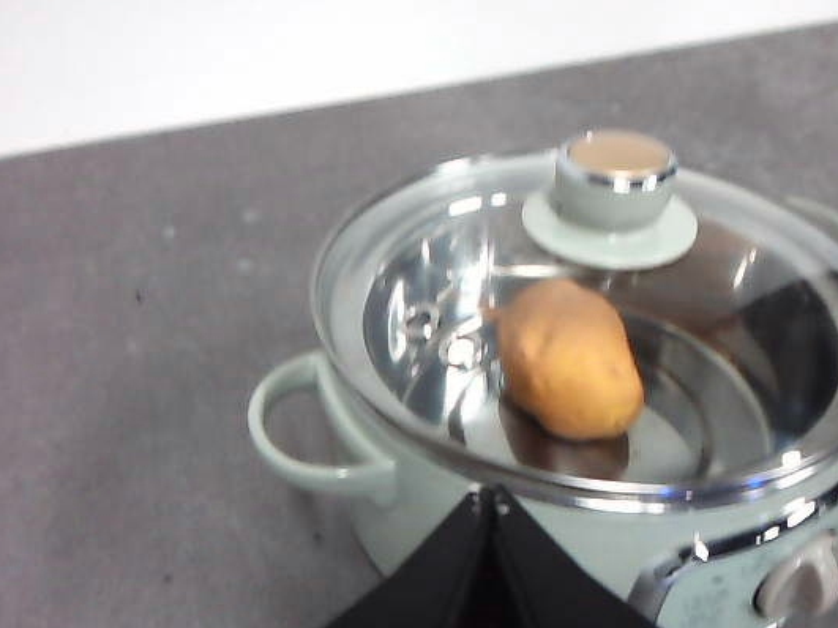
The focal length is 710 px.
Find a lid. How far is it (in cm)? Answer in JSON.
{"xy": [766, 340], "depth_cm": 36.2}
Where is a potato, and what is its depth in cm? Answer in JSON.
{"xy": [568, 368], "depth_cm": 32.8}
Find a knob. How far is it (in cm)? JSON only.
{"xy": [804, 584], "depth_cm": 25.6}
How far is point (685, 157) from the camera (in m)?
0.670
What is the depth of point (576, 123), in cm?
71.9
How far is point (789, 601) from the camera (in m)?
0.264
